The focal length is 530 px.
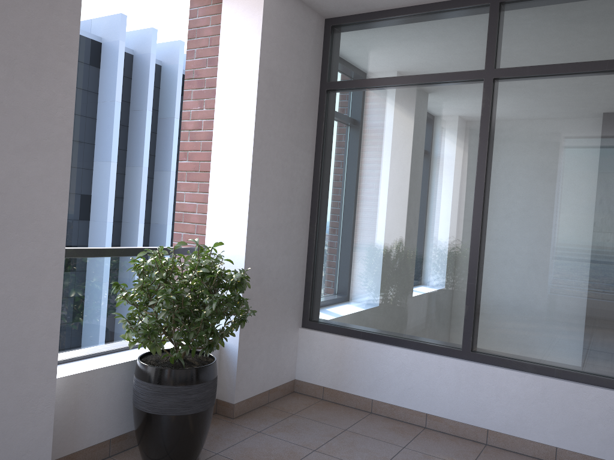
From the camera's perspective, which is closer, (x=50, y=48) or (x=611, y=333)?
(x=50, y=48)

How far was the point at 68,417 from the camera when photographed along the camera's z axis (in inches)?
102

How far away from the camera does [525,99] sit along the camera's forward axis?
3366 millimetres

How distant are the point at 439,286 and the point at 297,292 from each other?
1.07 metres

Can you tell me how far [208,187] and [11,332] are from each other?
1.72 metres

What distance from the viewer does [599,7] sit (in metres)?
3.17

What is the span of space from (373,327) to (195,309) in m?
1.60

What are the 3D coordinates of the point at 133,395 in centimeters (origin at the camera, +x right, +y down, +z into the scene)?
(-90, 86, 276)

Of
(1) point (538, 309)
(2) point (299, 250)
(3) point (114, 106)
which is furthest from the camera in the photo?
(3) point (114, 106)

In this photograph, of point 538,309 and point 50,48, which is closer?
point 50,48

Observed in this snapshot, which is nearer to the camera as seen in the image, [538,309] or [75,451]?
[75,451]

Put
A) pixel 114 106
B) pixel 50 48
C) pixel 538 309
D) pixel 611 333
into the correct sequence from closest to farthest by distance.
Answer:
pixel 50 48 < pixel 611 333 < pixel 538 309 < pixel 114 106

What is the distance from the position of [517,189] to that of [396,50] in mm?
1322

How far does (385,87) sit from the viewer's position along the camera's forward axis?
386cm

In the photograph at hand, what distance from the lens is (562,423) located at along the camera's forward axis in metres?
3.16

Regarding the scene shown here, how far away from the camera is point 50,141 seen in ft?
7.39

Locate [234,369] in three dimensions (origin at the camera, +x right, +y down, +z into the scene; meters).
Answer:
(-0.47, 0.92, 3.49)

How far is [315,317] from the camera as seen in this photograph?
4.12 metres

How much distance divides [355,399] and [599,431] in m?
1.56

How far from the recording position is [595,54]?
3171mm

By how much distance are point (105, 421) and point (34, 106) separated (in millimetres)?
1633

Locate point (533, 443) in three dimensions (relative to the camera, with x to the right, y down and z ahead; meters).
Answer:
(1.38, 1.30, 3.24)

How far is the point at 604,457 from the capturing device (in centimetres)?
305
